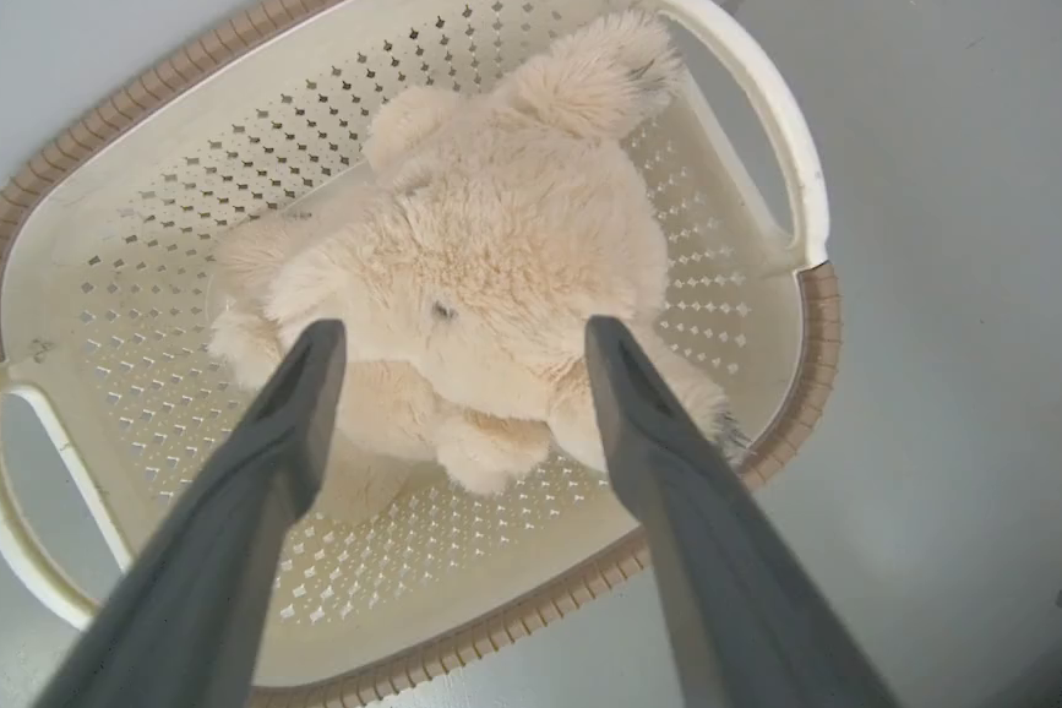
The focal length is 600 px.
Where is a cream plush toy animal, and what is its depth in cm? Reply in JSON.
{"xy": [505, 228], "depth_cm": 18.3}
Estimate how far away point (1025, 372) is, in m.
0.353
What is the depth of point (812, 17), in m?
0.363
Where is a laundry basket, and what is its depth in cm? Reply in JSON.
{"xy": [75, 136], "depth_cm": 21.9}
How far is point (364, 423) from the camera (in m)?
0.265
